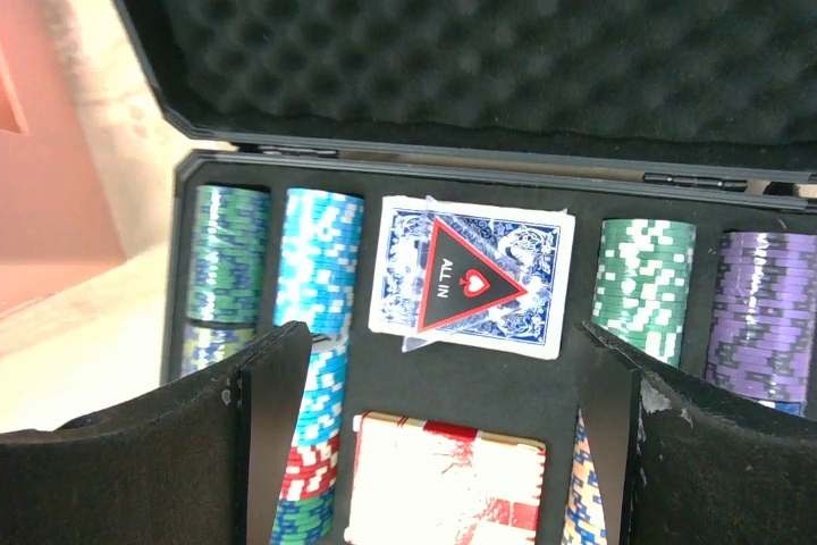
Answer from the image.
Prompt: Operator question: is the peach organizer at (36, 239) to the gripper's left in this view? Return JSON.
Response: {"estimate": true}

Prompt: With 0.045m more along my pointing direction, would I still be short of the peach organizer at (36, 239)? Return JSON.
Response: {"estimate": true}

